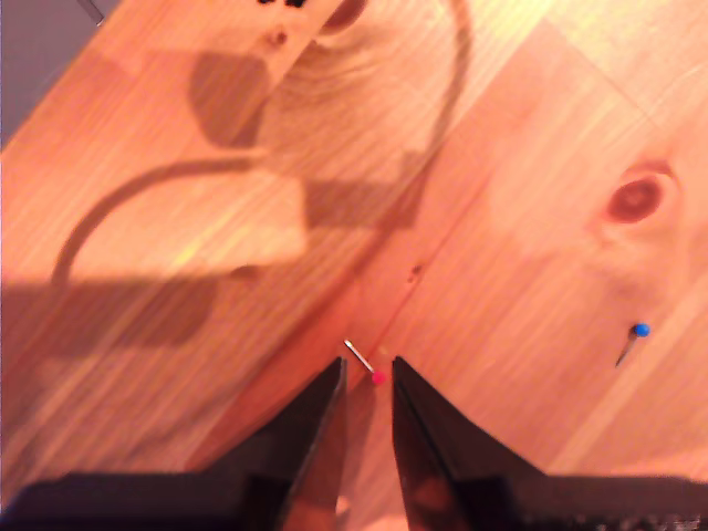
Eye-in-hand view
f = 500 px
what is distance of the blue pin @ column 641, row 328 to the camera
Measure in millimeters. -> 149 mm
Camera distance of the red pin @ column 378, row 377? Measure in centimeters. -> 14.3 cm
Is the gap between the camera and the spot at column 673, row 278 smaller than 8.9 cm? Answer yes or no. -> No
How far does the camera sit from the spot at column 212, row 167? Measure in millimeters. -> 133 mm
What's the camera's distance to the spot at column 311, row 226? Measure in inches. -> 5.4 in
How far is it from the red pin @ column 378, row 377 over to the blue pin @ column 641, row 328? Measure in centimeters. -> 7.9 cm
